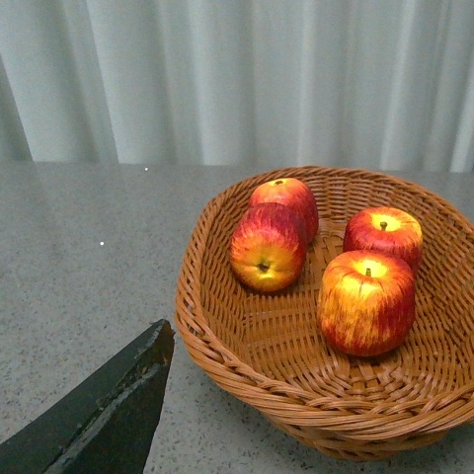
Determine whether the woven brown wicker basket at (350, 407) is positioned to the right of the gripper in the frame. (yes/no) yes
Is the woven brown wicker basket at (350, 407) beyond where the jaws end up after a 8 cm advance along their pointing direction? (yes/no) no
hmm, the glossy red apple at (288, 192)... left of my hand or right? left
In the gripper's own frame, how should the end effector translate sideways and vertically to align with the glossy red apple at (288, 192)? 1.5 cm to the left and 7.4 cm down
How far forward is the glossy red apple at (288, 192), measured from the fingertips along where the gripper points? 26.5 cm
